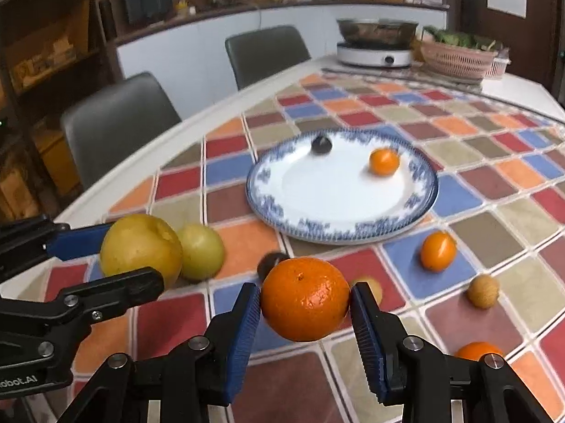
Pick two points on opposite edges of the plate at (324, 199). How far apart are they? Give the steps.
True size ≈ 21.0 cm
Opposite edges: (246, 186), (437, 186)
Size in the image = 437 − 246 = 191 px
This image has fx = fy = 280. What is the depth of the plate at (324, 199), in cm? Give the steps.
Depth = focal length × true size ÷ size in the image = 280 × 21.0 ÷ 191 = 30.8 cm
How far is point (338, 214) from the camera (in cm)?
27.8
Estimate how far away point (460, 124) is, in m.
0.428
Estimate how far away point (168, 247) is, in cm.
13.0
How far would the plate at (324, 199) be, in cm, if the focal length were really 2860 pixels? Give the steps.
Depth = focal length × true size ÷ size in the image = 2860 × 21.0 ÷ 191 = 314.5 cm
